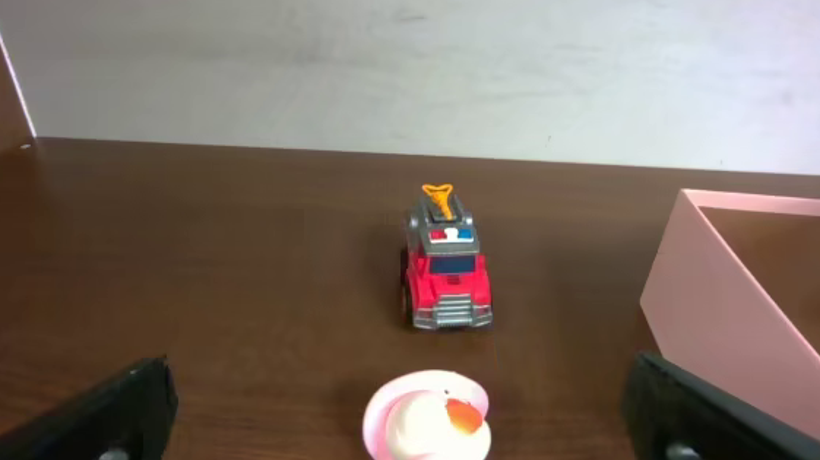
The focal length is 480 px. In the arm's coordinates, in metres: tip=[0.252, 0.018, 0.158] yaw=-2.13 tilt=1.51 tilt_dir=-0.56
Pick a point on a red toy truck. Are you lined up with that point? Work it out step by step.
Red toy truck: at (448, 292)
Spot straight below the gripper: below the picture
Gap right in the picture: about 0.037 m
Gap up in the picture: about 0.198 m
Picture right, in the arm's axes = (cos(yaw), sin(yaw)) = (cos(-2.13), sin(-2.13)) = (-0.531, -0.848)
Picture up, in the arm's axes = (-sin(yaw), cos(yaw)) = (0.848, -0.531)
Move = gap right * picture right + gap up * picture up = 0.037 * (-0.531, -0.848) + 0.198 * (0.848, -0.531) = (0.148, -0.137) m
New position = tip + move = (0.252, 0.018) + (0.148, -0.137) = (0.400, -0.119) m
Length of the move = sqrt(0.148^2 + (-0.137)^2) = 0.202 m
Lined up (within 0.02 m)? 0.202 >= 0.02, so no
